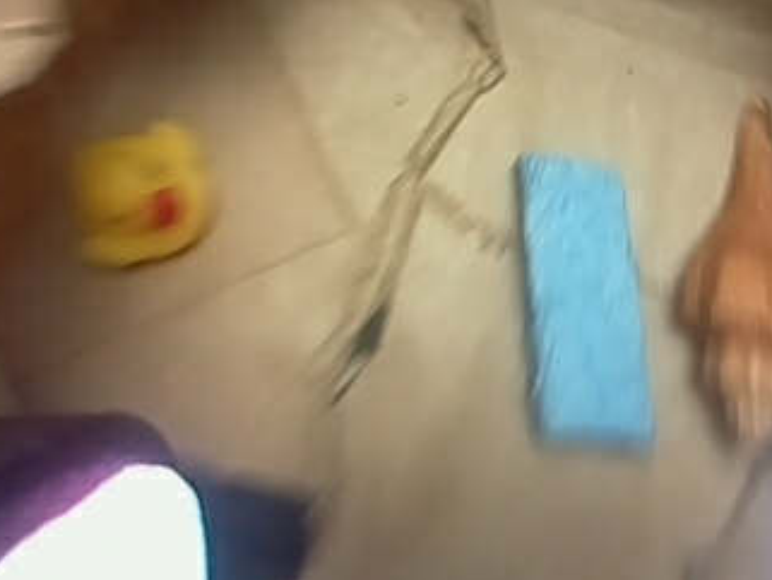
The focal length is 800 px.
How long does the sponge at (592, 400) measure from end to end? 71 millimetres
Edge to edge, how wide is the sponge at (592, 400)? 27 millimetres
